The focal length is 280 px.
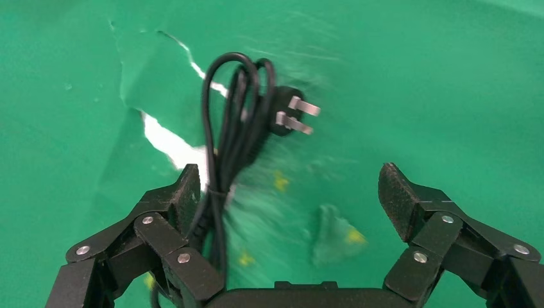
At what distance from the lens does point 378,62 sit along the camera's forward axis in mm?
220

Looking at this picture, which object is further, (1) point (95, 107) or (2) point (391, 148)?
(1) point (95, 107)

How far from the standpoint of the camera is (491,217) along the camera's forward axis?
0.674 ft

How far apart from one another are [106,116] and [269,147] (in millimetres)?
158

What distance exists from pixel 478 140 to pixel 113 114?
0.309 metres

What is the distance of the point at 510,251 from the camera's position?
0.090 meters

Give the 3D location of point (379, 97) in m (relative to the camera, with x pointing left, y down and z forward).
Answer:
(-0.084, -0.048, 0.220)

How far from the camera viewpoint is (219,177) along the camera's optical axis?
0.226m

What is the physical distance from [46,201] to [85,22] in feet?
0.581

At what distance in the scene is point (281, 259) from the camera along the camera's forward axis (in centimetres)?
22.9

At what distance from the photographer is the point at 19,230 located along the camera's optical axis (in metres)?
0.275

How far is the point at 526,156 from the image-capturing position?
20.3cm

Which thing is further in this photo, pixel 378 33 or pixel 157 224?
pixel 378 33

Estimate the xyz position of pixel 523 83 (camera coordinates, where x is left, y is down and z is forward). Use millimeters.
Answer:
(-184, -55, 204)

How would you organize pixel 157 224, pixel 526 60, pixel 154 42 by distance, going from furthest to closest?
pixel 154 42 > pixel 526 60 > pixel 157 224

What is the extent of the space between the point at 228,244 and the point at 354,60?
182mm

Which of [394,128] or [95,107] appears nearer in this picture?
[394,128]

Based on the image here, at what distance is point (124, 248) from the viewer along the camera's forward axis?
0.098m

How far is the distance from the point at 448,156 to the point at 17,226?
40.0cm

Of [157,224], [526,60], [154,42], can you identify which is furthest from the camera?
[154,42]

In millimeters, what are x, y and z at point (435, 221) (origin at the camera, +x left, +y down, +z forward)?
(-59, 23, 101)

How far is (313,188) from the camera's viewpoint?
0.227 metres

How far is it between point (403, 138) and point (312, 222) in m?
0.098
